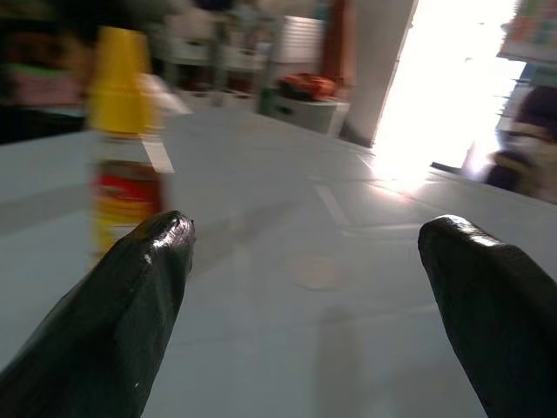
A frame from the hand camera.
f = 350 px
- Depth reading at the sauce bottle at pixel (122, 165)? Use centimeters. Tell me briefly.
- Maybe 18.3 centimetres.
- Depth reading at point (114, 113)? Use centimeters. Tell me briefly.
- Maybe 17.4 centimetres.
- Depth reading at point (318, 287)? Use centimeters. Tell me briefly.
- Maybe 26.3 centimetres.
- Depth reading at point (305, 394)? Use centimeters. Tell me briefly.
- Maybe 18.3 centimetres.
- Depth reading at point (513, 300)? Use centimeters. Tell me briefly.
- Maybe 6.4 centimetres.
